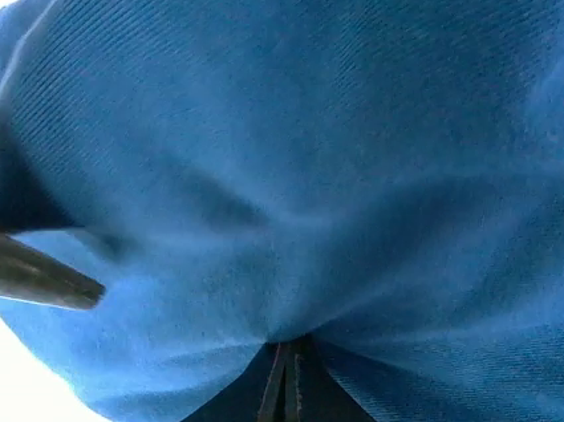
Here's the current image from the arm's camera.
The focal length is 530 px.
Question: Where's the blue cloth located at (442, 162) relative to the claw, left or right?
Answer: right

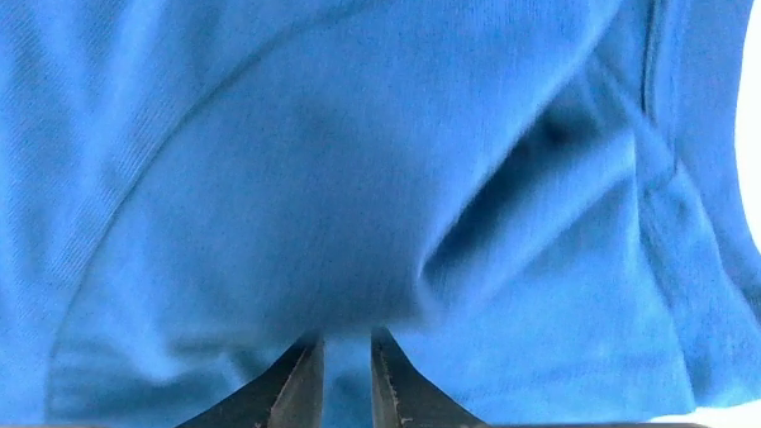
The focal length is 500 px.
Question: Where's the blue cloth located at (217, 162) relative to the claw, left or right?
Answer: left

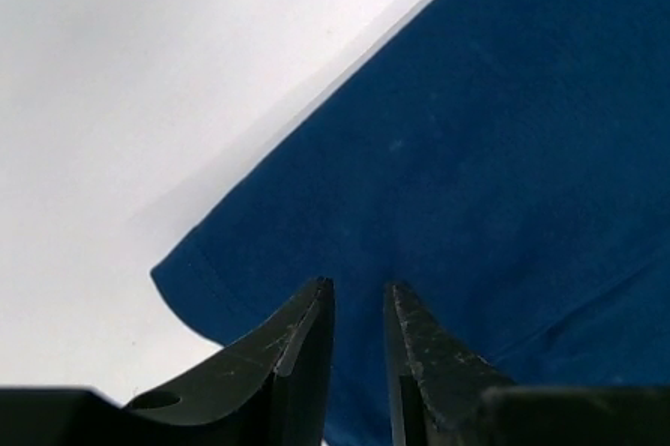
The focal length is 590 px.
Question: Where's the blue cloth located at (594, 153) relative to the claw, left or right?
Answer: right

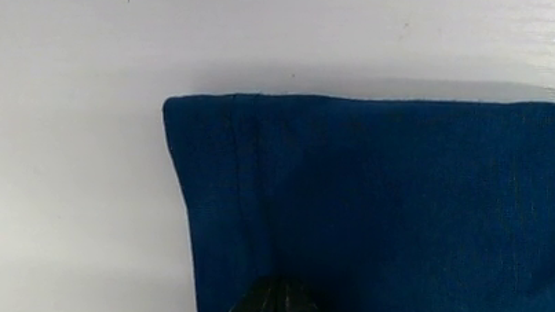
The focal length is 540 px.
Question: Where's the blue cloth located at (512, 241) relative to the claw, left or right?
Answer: right

